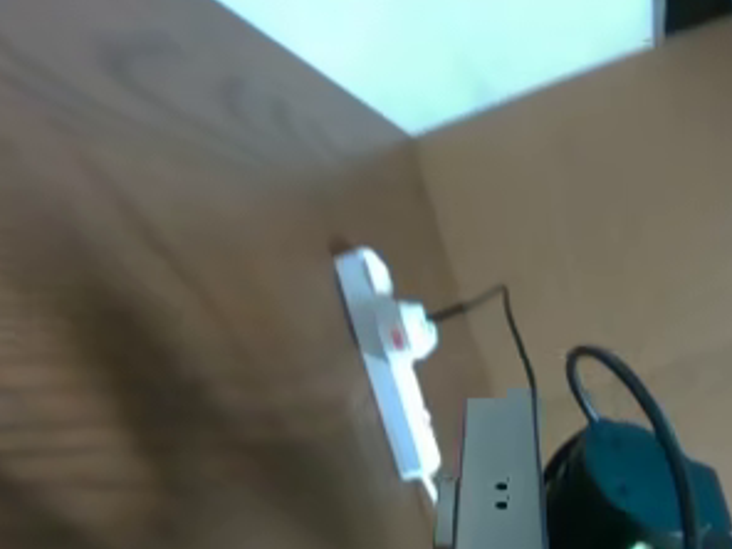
Measured from the camera, the surface at (570,260) is 1.06 m away.
From the viewpoint of this photo, the surface at (594,520) is 0.26 m away.
The z-distance from the camera to the surface at (463,325) is 1.08 m.
In the comparison between the surface at (53,478) and the surface at (38,191), the closer to the camera is the surface at (53,478).
The range from the camera to the surface at (530,513) is 0.09 m.
The distance between the camera and the surface at (584,302) comes out to 1.05 m.
